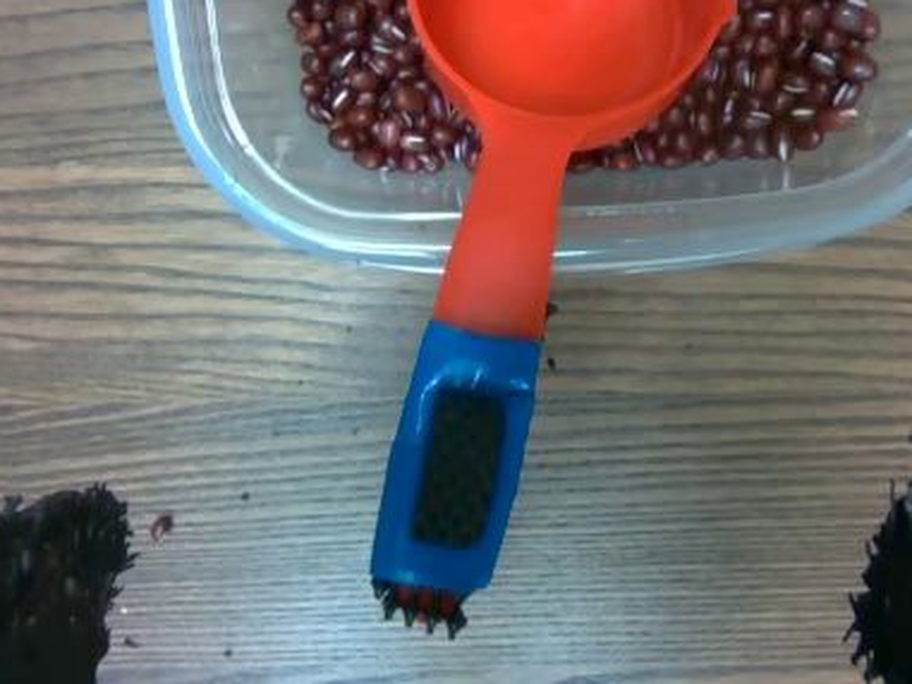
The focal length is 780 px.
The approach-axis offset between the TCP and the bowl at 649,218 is 70mm.
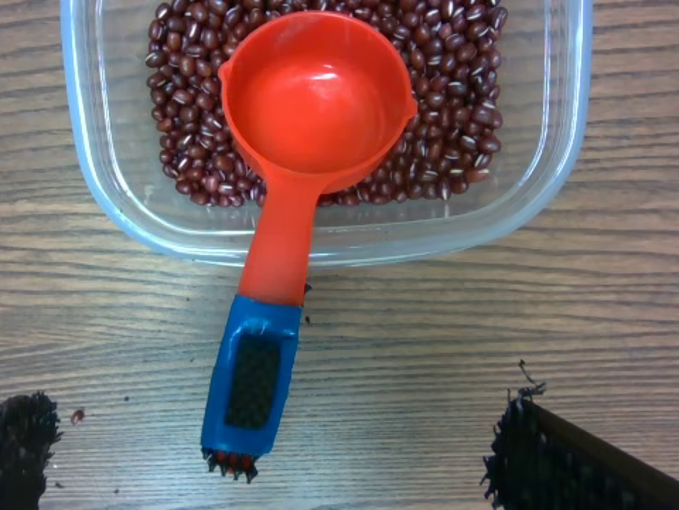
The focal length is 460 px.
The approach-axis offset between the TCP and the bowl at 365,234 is 70mm.
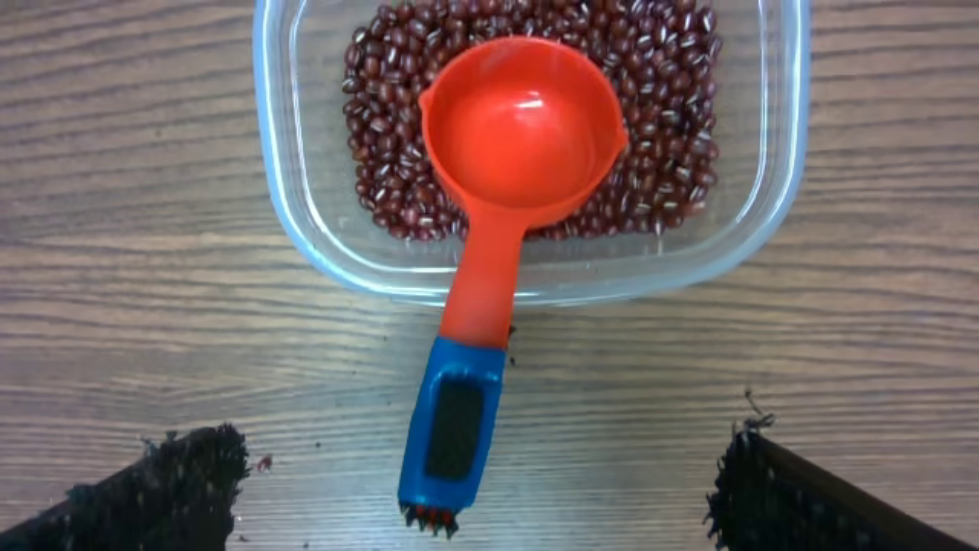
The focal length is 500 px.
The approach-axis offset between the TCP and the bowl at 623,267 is 69mm.
